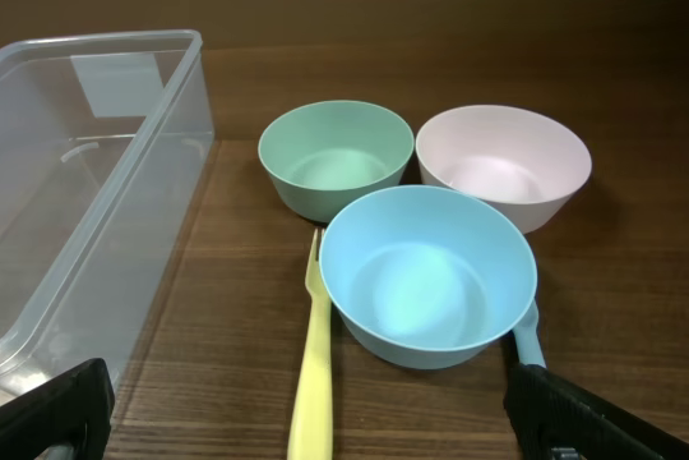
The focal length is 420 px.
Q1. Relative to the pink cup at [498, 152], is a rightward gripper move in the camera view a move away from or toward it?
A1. toward

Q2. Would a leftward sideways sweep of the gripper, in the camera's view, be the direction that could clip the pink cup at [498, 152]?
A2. no

